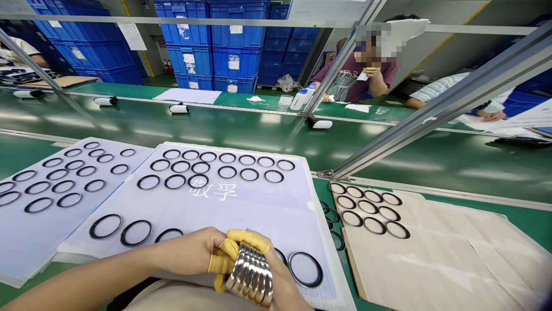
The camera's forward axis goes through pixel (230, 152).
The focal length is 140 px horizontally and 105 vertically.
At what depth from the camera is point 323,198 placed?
0.469m

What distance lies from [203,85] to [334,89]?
1.262 metres

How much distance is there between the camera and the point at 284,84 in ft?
11.122

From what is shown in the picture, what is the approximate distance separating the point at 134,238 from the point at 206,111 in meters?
1.798

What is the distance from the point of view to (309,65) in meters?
3.465

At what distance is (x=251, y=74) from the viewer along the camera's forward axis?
1.322 meters

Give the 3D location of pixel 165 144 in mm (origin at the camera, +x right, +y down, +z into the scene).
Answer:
(-234, -36, 488)

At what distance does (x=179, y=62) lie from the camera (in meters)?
1.291

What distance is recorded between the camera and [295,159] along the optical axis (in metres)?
0.445

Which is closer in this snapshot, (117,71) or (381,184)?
(381,184)

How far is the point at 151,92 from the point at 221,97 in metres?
0.748

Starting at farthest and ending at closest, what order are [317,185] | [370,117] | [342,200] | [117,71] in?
1. [117,71]
2. [370,117]
3. [317,185]
4. [342,200]

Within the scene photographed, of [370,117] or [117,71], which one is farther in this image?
[117,71]

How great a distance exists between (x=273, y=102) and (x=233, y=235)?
1.201 m

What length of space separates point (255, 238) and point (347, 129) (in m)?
2.088

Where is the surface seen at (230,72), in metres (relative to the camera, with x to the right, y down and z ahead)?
(-0.005, -1.023, 1.319)

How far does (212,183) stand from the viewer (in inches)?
14.59

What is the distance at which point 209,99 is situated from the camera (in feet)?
3.797

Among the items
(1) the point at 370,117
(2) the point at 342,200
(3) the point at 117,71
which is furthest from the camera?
(3) the point at 117,71

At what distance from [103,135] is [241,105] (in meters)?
1.561

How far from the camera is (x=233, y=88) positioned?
1457 millimetres

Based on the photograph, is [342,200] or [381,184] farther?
[381,184]

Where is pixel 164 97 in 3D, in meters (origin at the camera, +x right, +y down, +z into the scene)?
(-0.565, -0.623, 1.154)
